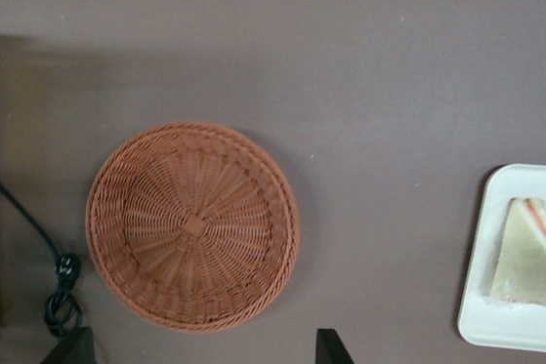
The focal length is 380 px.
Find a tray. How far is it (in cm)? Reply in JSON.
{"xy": [498, 330], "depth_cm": 55.0}
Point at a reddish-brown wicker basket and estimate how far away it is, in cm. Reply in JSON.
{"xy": [191, 224], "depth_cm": 54.8}
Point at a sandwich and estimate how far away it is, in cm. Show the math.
Location: (519, 267)
Endpoints: (518, 198), (518, 301)
Span in the image = 301 − 198 = 103 px
Actual span ≈ 15.1 cm
Distance = focal length × actual span ÷ span in the image = 380 × 15.1 ÷ 103 = 55.7 cm
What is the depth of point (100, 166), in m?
0.559
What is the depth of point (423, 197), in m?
0.525
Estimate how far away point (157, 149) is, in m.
0.522
